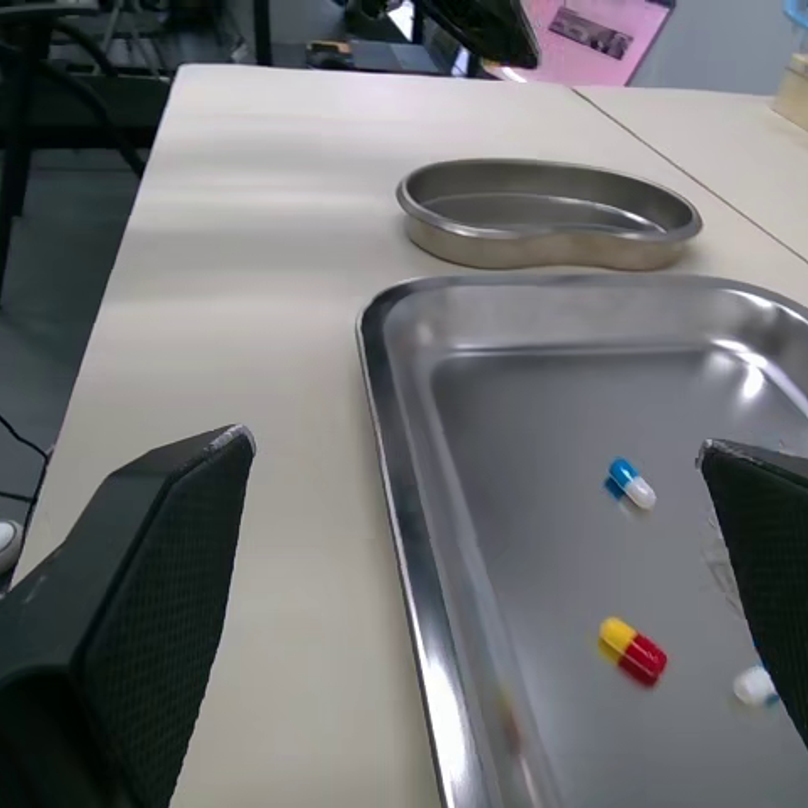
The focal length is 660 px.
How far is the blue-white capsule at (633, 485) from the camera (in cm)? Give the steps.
Real size: about 1.9 cm
Opposite edges: (611, 463), (652, 504)
Size in pixels = sqrt((652 - 611)^2 + (504 - 463)^2) = 58 px
Depth = focal length * real size / size in pixels = 660 * 1.9 / 58 = 21.6 cm
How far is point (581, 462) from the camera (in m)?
0.238
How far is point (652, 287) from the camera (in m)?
0.300
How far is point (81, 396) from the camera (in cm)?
24.3
